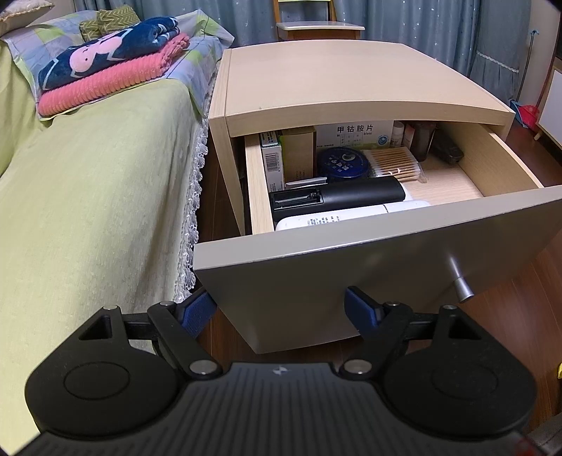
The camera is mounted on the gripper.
Estimate how far the nightstand located at (x=351, y=81) lies from the point located at (x=197, y=46) in the physical scene. A rough figure will do. Reply in plain English. -> Straight line: 102 cm.
how far away is the spot at (x=330, y=289) from the camera in this shot
A rough figure will do. Reply in plain English. -> Depth: 13 cm.
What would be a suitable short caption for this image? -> Robot gripper at an open bedside drawer
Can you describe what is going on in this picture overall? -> A black two-fingered gripper is in front of a wooden nightstand whose grey-fronted drawer is pulled open, showing boxes and other small items inside. To the left is a bed with a pale green cover and some folded fabrics on top. Blue-grey curtains hang in the background.
what depth is the point located at (x=197, y=46) at
A rough figure will do. Reply in plain English. -> Close to 90 cm.
At what distance from the camera does the point located at (x=337, y=195) appear? A rough figure will do. Reply in plain English. -> The depth is 26 cm.
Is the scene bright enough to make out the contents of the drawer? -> Yes, the lighting is bright enough to see the items inside the drawer clearly.
